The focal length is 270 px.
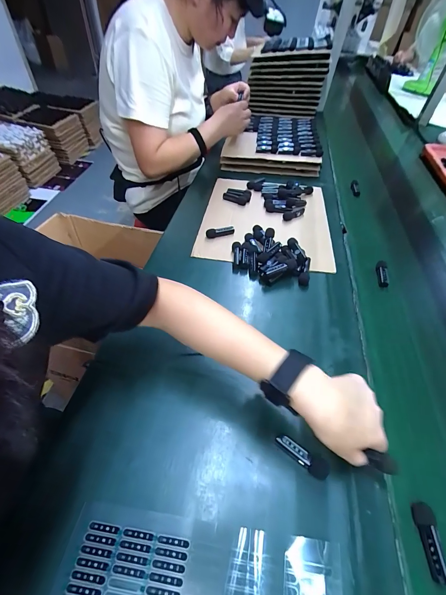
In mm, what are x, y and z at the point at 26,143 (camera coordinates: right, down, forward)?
(-1559, -1218, 2145)

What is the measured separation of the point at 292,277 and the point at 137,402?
347mm

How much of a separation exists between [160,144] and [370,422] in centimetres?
79.6

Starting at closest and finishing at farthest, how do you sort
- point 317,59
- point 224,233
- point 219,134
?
point 224,233, point 219,134, point 317,59

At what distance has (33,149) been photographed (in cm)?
216.4

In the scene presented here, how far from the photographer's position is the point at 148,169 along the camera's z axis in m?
0.787

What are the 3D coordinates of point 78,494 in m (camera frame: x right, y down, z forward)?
(-0.152, 0.207, 0.284)

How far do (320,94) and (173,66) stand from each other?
68.1 centimetres

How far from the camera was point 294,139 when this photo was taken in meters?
0.871

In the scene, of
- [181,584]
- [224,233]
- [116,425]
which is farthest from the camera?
[224,233]

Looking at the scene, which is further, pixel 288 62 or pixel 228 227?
pixel 288 62

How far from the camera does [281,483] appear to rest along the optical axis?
0.306 meters

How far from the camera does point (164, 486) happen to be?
1.002 feet

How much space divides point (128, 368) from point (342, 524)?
314 millimetres

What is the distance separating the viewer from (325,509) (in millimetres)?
289

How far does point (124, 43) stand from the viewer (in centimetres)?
60.6

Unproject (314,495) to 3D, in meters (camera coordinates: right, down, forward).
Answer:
(0.101, 0.217, 0.297)

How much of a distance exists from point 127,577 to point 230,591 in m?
0.099

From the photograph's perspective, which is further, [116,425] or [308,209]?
[308,209]

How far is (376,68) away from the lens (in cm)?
185.6

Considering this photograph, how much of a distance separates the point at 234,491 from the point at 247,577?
0.225 ft

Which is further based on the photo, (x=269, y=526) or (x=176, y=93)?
(x=176, y=93)

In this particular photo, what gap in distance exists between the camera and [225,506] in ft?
0.970
